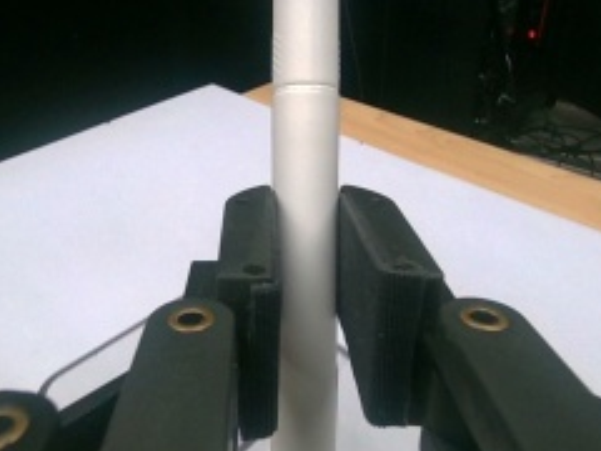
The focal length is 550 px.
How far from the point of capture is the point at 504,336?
0.07 meters

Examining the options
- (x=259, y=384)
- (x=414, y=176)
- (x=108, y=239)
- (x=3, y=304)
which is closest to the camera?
(x=259, y=384)

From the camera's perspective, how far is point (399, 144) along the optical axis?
0.50 meters

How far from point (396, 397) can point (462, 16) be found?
169.5cm

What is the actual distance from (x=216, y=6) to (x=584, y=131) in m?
1.54

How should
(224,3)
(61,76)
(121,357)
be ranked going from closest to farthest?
(121,357) < (61,76) < (224,3)

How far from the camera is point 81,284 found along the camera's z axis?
12.38 inches

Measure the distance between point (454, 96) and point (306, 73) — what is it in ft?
5.68

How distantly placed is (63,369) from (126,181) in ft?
0.62

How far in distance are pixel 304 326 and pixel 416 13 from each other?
5.276ft

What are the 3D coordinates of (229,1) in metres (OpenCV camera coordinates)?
(-0.150, -0.471, 1.110)

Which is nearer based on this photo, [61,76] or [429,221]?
[429,221]

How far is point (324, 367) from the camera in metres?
0.09

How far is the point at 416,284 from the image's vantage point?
0.07m

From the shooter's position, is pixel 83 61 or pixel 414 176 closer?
pixel 414 176

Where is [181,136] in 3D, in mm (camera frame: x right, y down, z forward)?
(-108, -80, 480)

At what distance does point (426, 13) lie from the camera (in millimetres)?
1550

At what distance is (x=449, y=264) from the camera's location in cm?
33.1

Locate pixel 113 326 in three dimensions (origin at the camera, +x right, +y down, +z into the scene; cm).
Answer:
(-10.0, 5.4, 28.6)

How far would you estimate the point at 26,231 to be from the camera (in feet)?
1.17

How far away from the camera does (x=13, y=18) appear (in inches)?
29.15

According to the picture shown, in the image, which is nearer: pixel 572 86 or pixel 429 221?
pixel 429 221

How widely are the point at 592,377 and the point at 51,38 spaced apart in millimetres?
825
